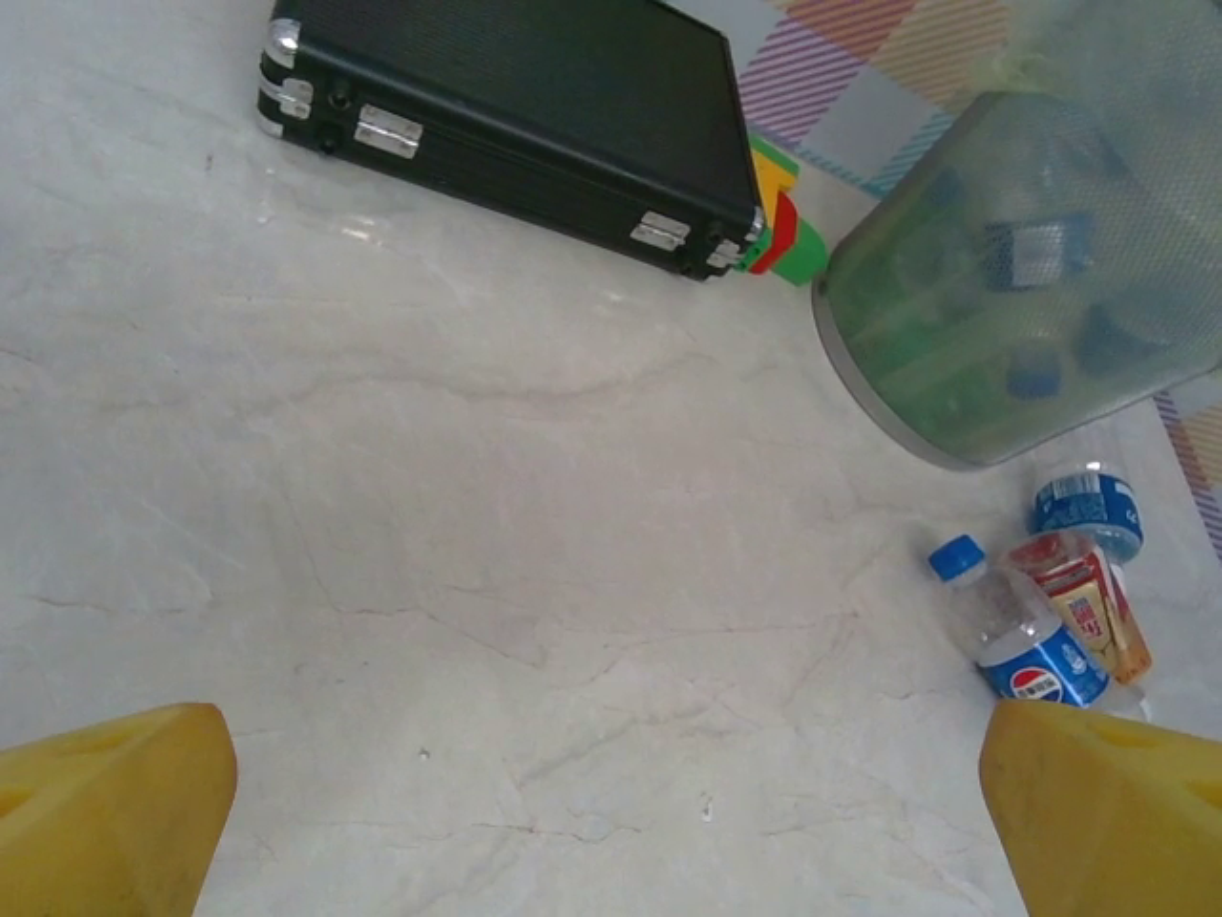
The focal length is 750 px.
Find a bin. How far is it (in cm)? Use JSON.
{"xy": [1014, 306], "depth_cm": 43.7}
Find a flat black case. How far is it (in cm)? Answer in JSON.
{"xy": [516, 106], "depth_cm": 40.6}
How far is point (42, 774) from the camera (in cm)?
7.1
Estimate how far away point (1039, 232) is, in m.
0.41
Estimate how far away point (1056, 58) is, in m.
0.39
